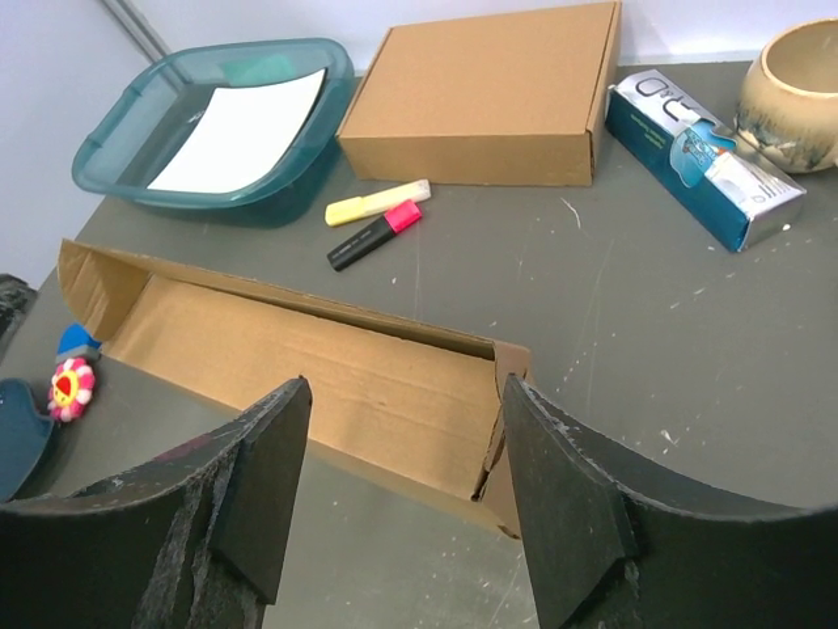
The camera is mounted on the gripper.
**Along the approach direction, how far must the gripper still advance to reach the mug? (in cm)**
27.0 centimeters forward.

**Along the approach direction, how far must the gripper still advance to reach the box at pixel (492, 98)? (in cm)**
39.6 centimeters forward.

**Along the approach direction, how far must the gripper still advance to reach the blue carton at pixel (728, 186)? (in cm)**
24.8 centimeters forward.

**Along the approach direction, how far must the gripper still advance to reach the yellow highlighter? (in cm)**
36.0 centimeters forward.

